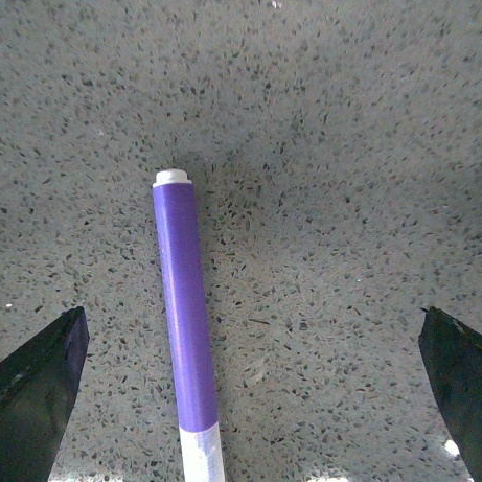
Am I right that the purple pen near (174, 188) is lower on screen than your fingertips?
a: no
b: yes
a
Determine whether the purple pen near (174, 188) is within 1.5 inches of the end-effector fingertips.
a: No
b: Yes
a
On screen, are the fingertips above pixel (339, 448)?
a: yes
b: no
a
